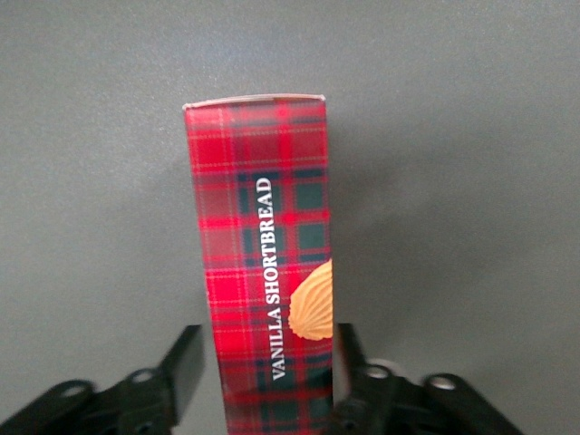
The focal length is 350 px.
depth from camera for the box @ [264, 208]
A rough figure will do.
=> The camera is 0.10 metres from the box @ [264, 208].
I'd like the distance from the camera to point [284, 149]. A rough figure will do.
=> About 0.10 metres.
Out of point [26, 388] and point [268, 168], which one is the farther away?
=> Farther: point [26, 388]
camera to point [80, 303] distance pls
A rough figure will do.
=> Somewhere near 0.22 metres.
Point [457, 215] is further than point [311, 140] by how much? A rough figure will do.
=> Point [457, 215] is 0.11 metres farther back.
